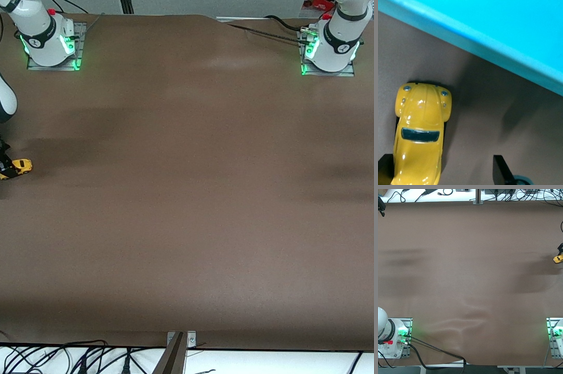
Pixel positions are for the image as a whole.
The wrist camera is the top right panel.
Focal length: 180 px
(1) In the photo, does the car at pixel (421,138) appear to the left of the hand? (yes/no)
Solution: yes
